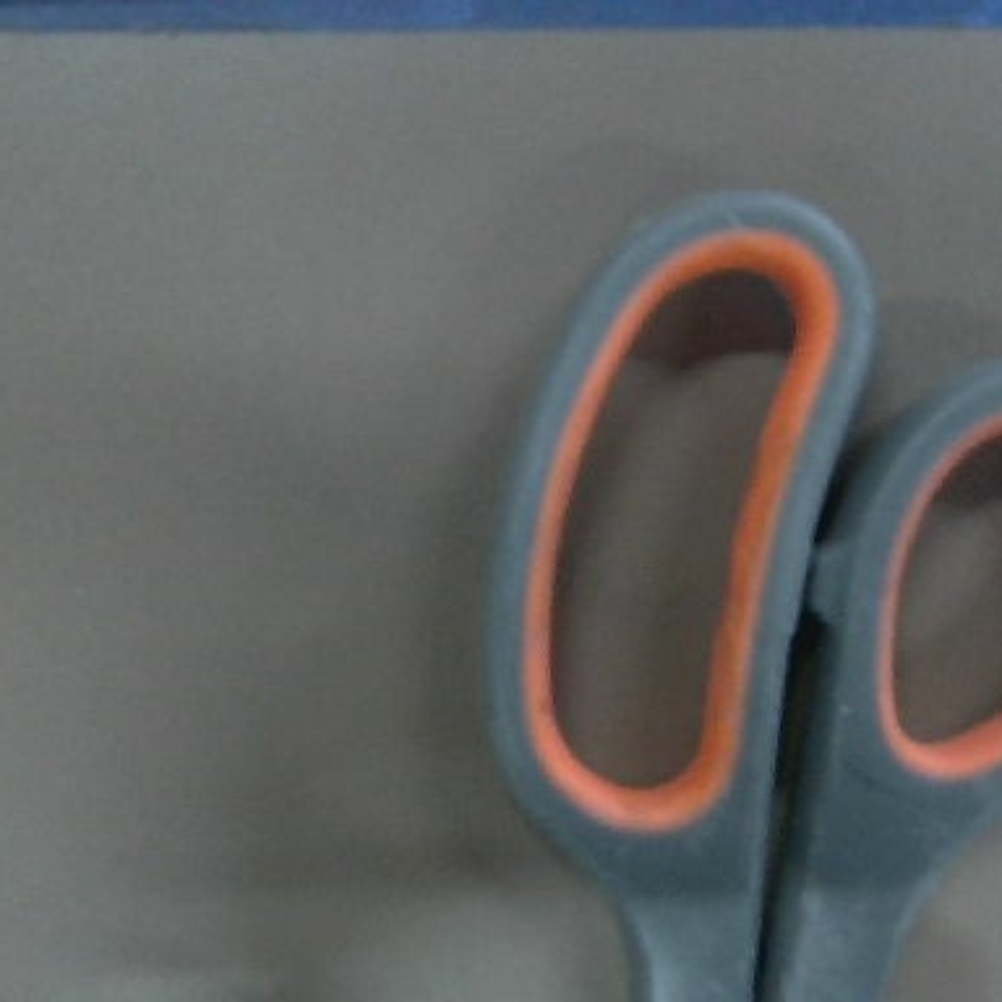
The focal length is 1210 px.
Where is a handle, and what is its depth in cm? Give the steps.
Position in the image: (674, 846)
Edges: (489, 627), (784, 679)
Span in the image = √((784 - 489)² + (679 - 627)²) = 300 px
Real span ≈ 3.3 cm
Depth = focal length × real span / span in the image = 1210 × 3.3 / 300 = 13.3 cm
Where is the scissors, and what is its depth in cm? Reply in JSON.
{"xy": [768, 906], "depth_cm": 13.9}
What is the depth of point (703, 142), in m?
0.136
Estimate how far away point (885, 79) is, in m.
0.137
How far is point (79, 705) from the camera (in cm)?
13.8
